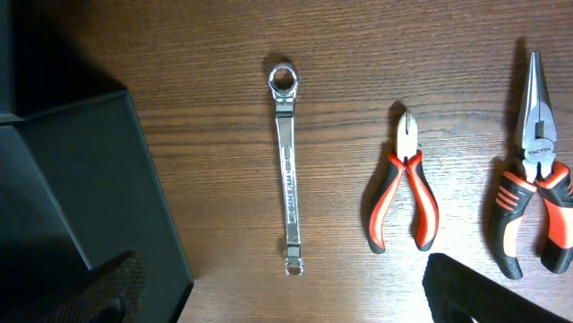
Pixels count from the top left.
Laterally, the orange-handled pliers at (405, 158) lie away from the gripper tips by 8 centimeters right.
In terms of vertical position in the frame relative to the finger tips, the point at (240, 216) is further up.
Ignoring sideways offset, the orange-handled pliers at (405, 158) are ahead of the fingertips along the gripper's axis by 10 centimeters.
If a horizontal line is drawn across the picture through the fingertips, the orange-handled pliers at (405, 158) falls above it.
